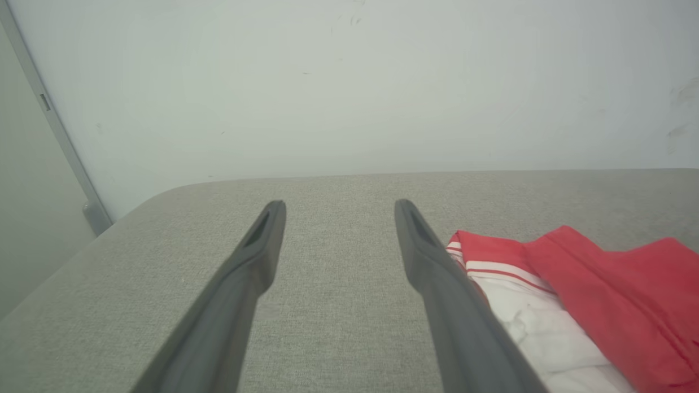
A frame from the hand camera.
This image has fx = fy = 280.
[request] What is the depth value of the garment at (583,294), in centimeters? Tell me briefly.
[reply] Roughly 19.7 cm.
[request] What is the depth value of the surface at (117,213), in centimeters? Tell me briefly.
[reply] Roughly 78.7 cm.
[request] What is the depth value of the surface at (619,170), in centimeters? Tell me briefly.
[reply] Roughly 46.2 cm.
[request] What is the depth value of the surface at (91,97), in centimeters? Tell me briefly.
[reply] Roughly 61.0 cm.
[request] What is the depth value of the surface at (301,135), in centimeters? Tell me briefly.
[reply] Roughly 63.8 cm.
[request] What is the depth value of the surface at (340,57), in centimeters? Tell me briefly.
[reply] Roughly 55.1 cm.
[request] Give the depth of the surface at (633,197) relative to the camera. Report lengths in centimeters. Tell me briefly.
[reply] I'd estimate 36.9 cm.
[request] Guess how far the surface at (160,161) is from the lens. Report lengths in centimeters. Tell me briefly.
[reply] It's roughly 69.2 cm from the lens.
